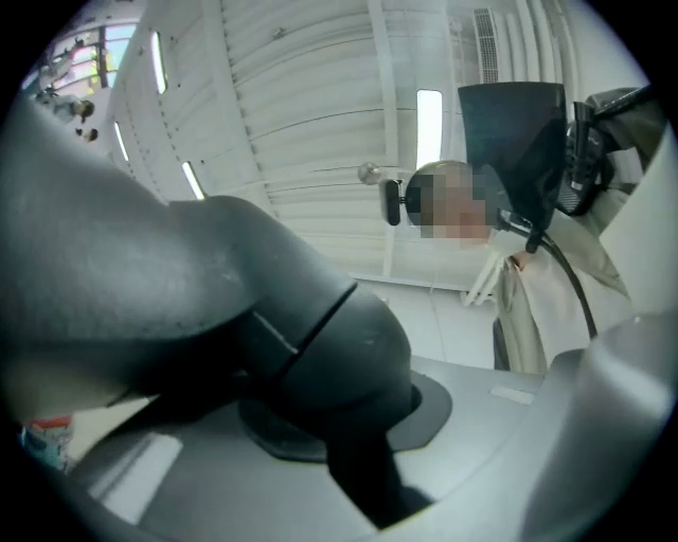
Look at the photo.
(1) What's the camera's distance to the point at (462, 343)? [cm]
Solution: 151.9 centimetres
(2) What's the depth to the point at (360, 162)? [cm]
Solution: 146.2 centimetres
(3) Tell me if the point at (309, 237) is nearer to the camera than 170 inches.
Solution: yes
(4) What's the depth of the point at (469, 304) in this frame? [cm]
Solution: 191.6 centimetres
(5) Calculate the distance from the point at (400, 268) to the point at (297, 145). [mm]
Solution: 2081 millimetres
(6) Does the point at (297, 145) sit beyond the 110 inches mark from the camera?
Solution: no
